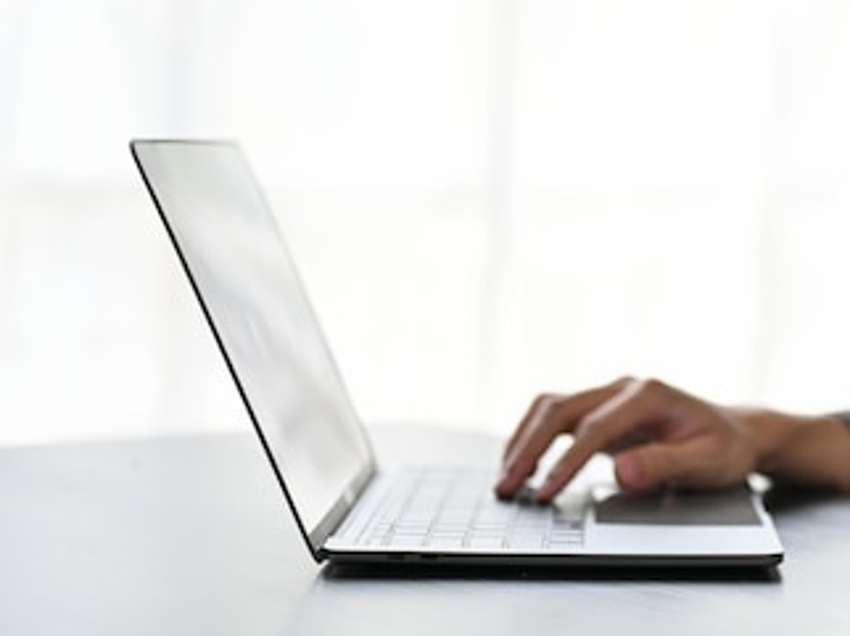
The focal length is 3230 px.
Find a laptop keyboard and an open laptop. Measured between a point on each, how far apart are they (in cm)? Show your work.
Laptop keyboard: pixel (468, 515), depth ≈ 154.7 cm
Open laptop: pixel (341, 442), depth ≈ 163.3 cm
Gap across the image ≈ 8.0 cm
Depth gap = 163.3 − 154.7 = 8.6 cm
Straight-line distance = √(gap across the image² + depth gap²) = √(8.0² + 8.6²) = 11.7 cm
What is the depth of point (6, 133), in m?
2.356
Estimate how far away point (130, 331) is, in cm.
248.3
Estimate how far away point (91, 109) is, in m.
2.415
